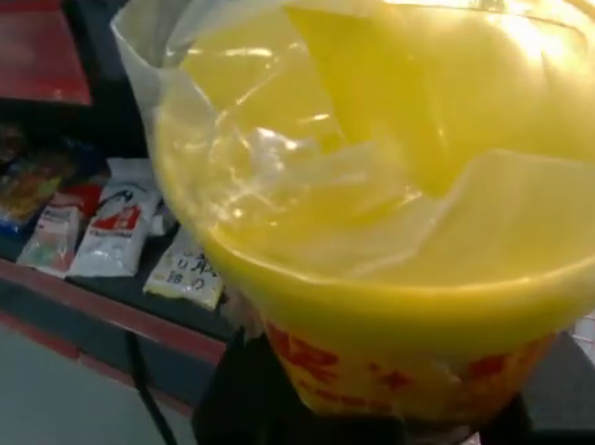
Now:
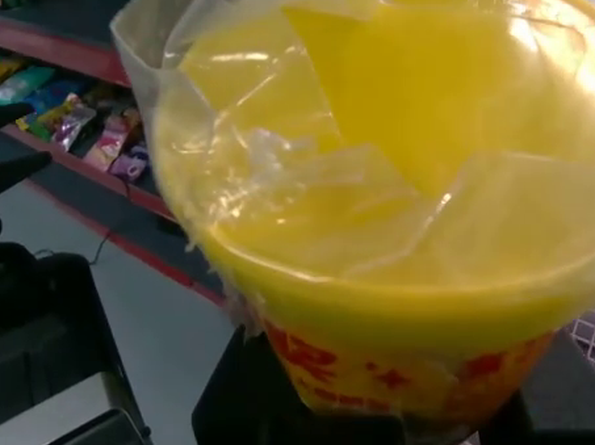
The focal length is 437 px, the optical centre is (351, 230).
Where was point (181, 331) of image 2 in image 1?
[66, 417]
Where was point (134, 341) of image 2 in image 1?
[7, 440]
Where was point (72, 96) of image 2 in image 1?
out of view
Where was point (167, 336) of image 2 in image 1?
[48, 427]
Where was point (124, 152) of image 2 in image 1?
out of view
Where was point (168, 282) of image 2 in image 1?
[55, 358]
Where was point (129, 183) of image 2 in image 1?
out of view
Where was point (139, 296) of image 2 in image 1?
[20, 380]
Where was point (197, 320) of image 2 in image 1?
[86, 401]
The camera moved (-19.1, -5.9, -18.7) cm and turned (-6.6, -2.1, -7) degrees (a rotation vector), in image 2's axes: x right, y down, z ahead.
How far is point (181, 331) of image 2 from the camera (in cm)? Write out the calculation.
Same point in image 1: (66, 417)
Lens distortion: small
Without the rotation = (66, 417) rotated by (6.6, 2.1, 7) degrees = (82, 324)
Shift in x = 82 - 181 = -99 px
Pixels from centre = 82 - 351 = -269 px
Depth = (focal length * move right - pixels from centre * move ahead) / shift = (437 * (-19.1) - (-269) * (-18.7)) / (-99) = (-8346.7 - 5030.3) / (-99) = -13377 / (-99) = 135.1 cm
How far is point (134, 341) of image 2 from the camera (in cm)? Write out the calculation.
Same point in image 1: (7, 440)
Lens distortion: small
Without the rotation = (7, 440) rotated by (6.6, 2.1, 7) degrees = (27, 338)
Shift in x = 27 - 134 = -107 px
Pixels from centre = 27 - 351 = -324 px
Depth = (focal length * move right - pixels from centre * move ahead) / shift = (437 * (-19.1) - (-324) * (-18.7)) / (-107) = (-8346.7 - 6058.8) / (-107) = -14405.5 / (-107) = 134.6 cm
